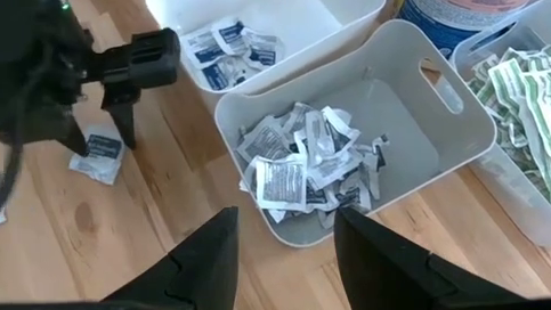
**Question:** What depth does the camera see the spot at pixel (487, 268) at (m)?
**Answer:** 0.333 meters.

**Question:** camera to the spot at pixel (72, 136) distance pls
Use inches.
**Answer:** 12.4 inches.

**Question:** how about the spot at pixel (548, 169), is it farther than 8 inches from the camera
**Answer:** Yep.

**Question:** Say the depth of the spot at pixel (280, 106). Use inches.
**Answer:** 14.0 inches.

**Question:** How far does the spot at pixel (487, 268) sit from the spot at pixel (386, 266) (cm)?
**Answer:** 31.7 centimeters.

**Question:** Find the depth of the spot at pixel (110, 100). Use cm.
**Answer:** 28.2 centimeters.

